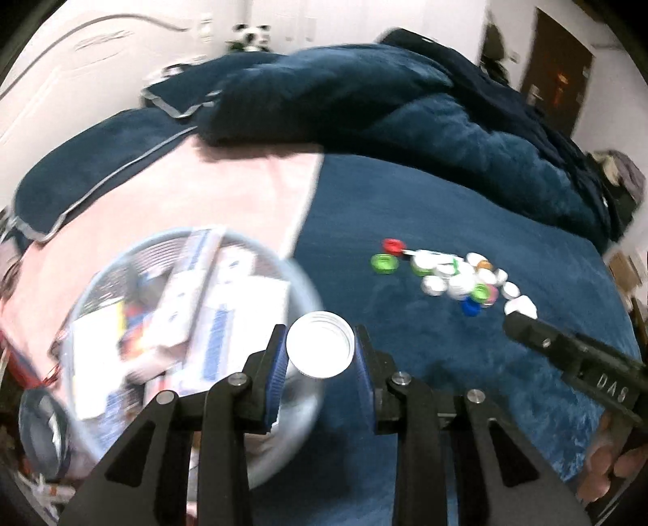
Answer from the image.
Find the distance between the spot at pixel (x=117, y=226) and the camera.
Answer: 13.0 inches
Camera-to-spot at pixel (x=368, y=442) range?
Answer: 7.5 inches
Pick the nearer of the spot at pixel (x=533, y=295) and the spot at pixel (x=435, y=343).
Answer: the spot at pixel (x=435, y=343)
